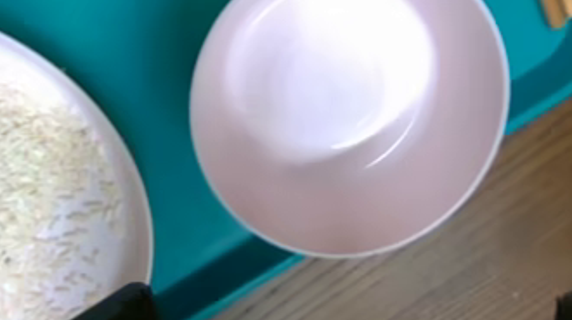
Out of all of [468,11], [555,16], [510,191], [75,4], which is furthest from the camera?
[510,191]

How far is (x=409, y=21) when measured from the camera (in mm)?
225

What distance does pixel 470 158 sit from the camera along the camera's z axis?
0.724 feet

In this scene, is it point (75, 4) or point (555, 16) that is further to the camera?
point (555, 16)

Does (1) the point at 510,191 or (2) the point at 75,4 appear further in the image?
(1) the point at 510,191

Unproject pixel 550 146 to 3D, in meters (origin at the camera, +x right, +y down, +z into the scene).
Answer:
(0.136, -0.007, 0.276)

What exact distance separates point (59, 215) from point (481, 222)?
196mm

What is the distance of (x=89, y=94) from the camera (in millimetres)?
234

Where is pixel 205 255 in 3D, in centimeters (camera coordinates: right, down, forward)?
(-3.5, 4.2, 26.5)

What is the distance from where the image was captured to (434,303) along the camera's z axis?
0.974 ft

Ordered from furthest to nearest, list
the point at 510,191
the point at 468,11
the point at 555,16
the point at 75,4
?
the point at 510,191, the point at 555,16, the point at 75,4, the point at 468,11

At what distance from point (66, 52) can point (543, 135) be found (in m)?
0.222

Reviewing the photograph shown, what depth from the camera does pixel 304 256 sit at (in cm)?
27.4

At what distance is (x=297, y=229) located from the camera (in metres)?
0.223

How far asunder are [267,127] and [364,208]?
0.053 metres

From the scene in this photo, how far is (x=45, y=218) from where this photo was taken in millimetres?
243

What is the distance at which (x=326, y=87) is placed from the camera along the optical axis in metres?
0.241

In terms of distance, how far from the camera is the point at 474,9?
0.197 meters

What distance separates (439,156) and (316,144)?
0.176 feet

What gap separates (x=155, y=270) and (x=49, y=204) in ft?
0.175

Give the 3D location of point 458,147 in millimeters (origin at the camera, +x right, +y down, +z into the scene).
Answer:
(71, -5, 226)

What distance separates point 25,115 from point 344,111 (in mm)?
125
